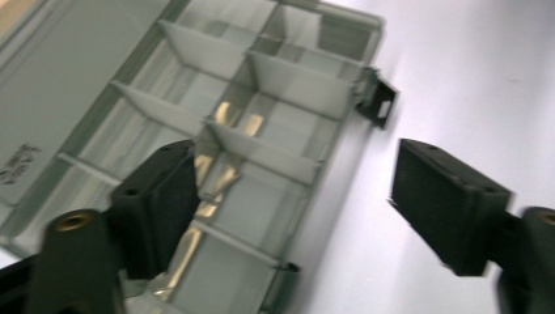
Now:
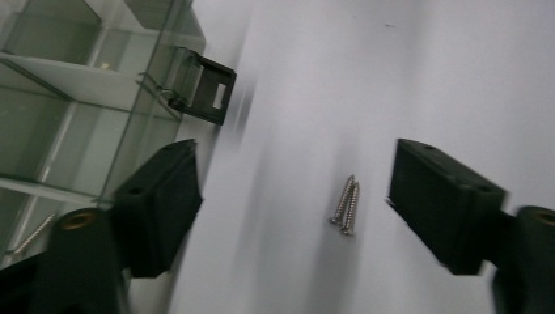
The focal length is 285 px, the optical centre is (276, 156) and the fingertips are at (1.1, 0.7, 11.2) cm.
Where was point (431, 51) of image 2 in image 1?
[548, 106]
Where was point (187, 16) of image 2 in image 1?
[375, 48]
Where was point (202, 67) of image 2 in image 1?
[376, 85]
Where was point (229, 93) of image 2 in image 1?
[391, 108]
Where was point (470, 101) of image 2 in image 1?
out of view
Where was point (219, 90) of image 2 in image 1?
[384, 105]
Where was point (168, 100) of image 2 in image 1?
[356, 104]
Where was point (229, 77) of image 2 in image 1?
[393, 96]
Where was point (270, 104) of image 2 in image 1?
[413, 122]
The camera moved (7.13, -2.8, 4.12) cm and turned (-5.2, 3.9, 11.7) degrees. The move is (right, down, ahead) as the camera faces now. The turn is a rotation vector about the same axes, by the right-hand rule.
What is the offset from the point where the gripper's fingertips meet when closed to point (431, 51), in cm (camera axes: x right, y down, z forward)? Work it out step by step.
In image 1: (548, 106)
Lens distortion: small
Corrected for the turn = (548, 106) rotated by (5.2, -3.9, -11.7) degrees = (503, 32)
Parallax in x = 503 − 431 = 72 px
Pixels from centre = 503 − 276 = 227 px
Depth = (focal length × move right − pixels from centre × move ahead) / parallax = (285 × 7.13 − 227 × 4.12) / 72 = (2032.05 − 935.24) / 72 = 1096.81 / 72 = 15.2 cm
Right of the camera = (x − centre x) × depth / focal length = (431 − 276) × 15.2 / 285 = 8.3 cm
Down from the camera = (y − centre y) × depth / focal length = (51 − 156) × 15.2 / 285 = -5.6 cm
Offset = (right, down, depth) − fingertips = (8.3, -5.6, 15.2) − (1.1, 0.7, 11.2) = (7.2, -6.3, 4.0) cm
Between the fingers? no
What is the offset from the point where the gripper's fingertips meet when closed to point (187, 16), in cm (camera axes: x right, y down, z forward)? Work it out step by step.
In image 1: (375, 48)
Lens distortion: small
Corrected for the turn = (375, 48) rotated by (5.2, -3.9, -11.7) degrees = (331, 3)
Parallax in x = 331 − 187 = 144 px
Pixels from centre = 331 − 276 = 55 px
Depth = (focal length × move right − pixels from centre × move ahead) / parallax = (285 × 7.13 − 55 × 4.12) / 144 = (2032.05 − 226.6) / 144 = 1805.45 / 144 = 12.5 cm
Right of the camera = (x − centre x) × depth / focal length = (187 − 276) × 12.5 / 285 = -3.9 cm
Down from the camera = (y − centre y) × depth / focal length = (16 − 156) × 12.5 / 285 = -6.1 cm
Offset = (right, down, depth) − fingertips = (-3.9, -6.1, 12.5) − (1.1, 0.7, 11.2) = (-5.0, -6.8, 1.3) cm
Between the fingers? no
